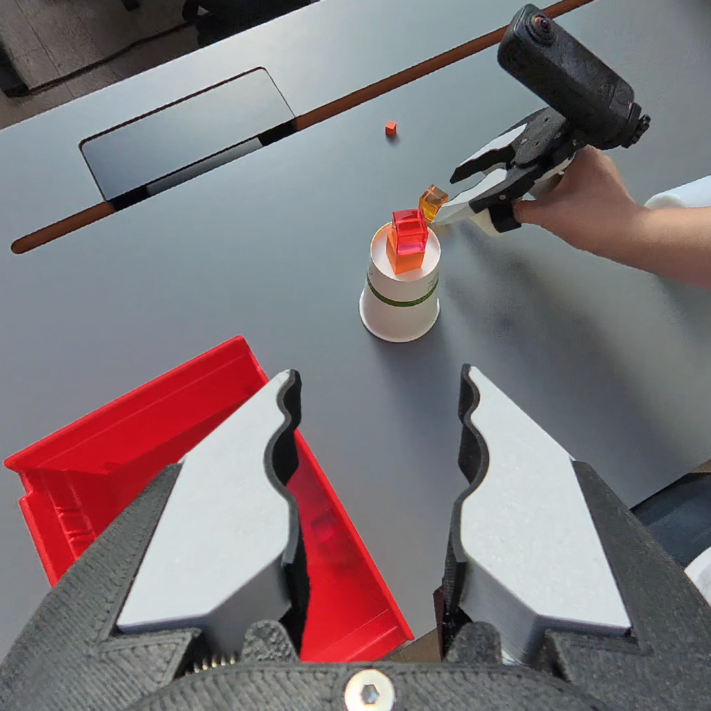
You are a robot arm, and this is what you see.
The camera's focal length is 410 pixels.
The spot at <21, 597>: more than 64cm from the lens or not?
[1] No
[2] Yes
1
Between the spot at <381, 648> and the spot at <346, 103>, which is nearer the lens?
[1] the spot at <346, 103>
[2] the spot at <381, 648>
2
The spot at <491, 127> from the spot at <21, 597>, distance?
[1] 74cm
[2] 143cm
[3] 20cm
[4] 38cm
1
